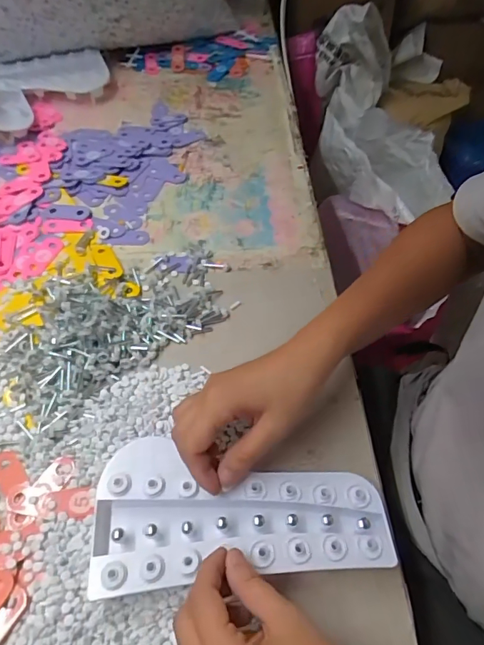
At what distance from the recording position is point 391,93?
4.122ft

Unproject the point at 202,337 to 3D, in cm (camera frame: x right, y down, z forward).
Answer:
(-4.3, 1.6, 47.2)

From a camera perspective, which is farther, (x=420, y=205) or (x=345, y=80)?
(x=345, y=80)

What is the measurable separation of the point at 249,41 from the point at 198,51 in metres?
0.12

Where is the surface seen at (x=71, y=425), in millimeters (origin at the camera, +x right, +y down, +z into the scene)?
(-158, 96, 407)

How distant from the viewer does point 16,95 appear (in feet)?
2.19

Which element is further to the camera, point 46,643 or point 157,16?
point 157,16

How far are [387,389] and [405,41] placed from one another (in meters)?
1.17

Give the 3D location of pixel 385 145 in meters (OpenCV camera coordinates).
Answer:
(0.322, -0.397, 0.986)

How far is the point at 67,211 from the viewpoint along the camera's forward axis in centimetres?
56.4

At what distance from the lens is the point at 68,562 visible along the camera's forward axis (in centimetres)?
34.8

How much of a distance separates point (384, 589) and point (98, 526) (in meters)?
0.23

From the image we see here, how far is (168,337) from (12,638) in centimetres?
27.3

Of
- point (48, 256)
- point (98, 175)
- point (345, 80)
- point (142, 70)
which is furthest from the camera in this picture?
point (345, 80)

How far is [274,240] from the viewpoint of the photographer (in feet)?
1.82

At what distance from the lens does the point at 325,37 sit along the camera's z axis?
1.05m

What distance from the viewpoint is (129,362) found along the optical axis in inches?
17.52

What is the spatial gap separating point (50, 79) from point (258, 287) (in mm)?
508

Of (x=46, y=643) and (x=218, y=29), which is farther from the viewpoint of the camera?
(x=218, y=29)

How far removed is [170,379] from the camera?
44.0cm

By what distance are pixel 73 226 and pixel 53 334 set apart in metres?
0.18

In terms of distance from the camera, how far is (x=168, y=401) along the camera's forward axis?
0.42 meters

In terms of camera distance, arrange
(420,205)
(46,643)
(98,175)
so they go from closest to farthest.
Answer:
(46,643) < (98,175) < (420,205)
